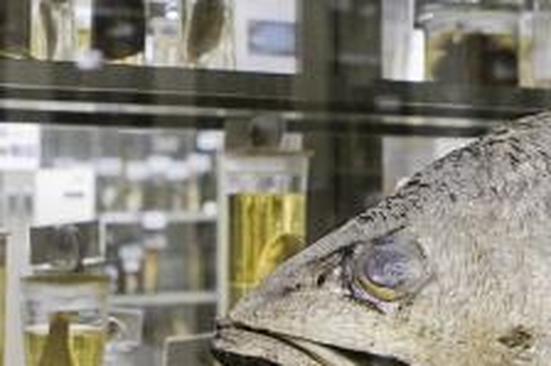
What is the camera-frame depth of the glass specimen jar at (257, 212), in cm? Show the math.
Edges: (234, 117), (229, 307)
Actual size across the view ~ 27.7 cm
Apparent size = sqrt((234 - 229)**2 + (307 - 117)**2) = 190 px
Focal length ~ 980 px
Distance = focal length * actual size / apparent size = 980 * 27.7 / 190 = 142.9 cm
